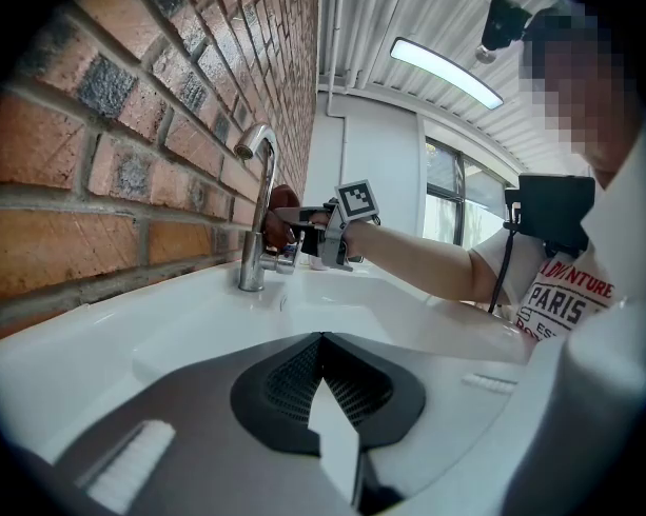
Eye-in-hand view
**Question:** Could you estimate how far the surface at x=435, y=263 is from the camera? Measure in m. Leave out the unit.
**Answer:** 0.220

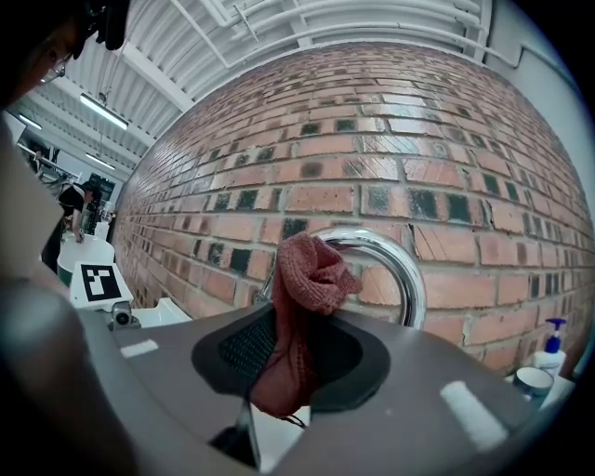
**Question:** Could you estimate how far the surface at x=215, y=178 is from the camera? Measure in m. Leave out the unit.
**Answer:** 0.346

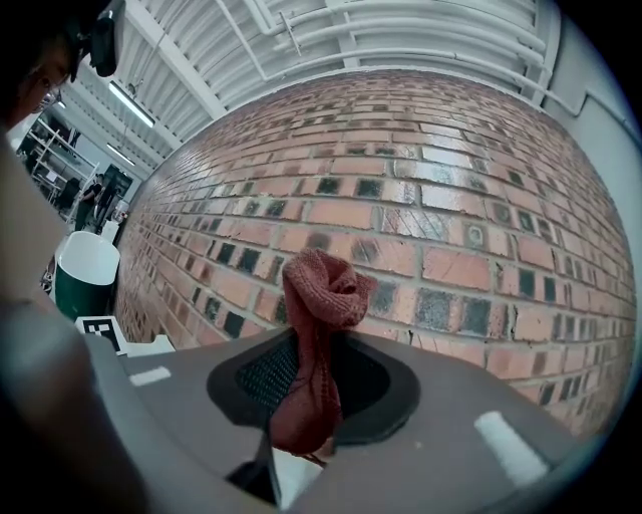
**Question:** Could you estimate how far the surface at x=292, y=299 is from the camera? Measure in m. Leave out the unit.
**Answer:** 0.097

